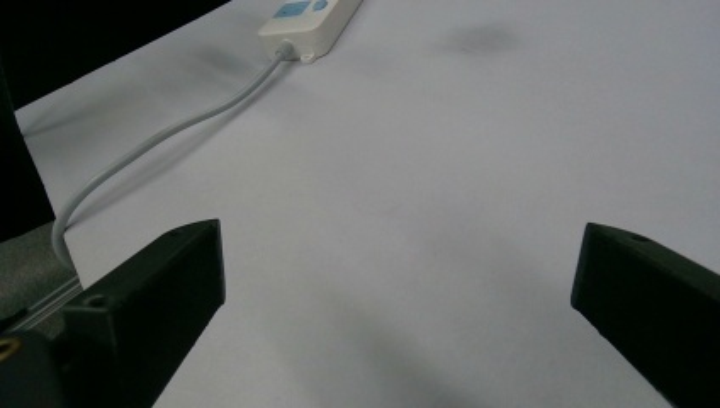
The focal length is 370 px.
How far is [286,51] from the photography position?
1.135 feet

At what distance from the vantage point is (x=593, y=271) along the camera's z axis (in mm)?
84

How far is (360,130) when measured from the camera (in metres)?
0.262

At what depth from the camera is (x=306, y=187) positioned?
237 millimetres

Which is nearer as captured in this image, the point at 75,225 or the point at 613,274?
the point at 613,274

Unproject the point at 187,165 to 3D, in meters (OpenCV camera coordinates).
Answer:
(-0.133, -0.031, 0.287)

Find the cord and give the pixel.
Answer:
[160,135]

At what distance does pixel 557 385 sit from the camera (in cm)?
13.6

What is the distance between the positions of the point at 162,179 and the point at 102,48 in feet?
1.421

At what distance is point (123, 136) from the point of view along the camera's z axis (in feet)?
1.135

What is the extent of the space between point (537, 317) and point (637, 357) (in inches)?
3.17

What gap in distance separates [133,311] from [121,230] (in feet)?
0.752

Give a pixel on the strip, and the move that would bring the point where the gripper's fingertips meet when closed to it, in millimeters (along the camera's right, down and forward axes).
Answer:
[306,26], offset (-57, -172, 225)

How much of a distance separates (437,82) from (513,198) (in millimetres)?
124

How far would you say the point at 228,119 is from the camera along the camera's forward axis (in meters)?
0.316

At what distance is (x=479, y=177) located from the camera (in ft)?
0.683

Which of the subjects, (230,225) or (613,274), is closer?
(613,274)

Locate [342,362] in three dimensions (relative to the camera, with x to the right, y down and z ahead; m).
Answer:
(-0.007, 0.069, 0.161)

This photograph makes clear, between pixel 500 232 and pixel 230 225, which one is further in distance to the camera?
pixel 230 225
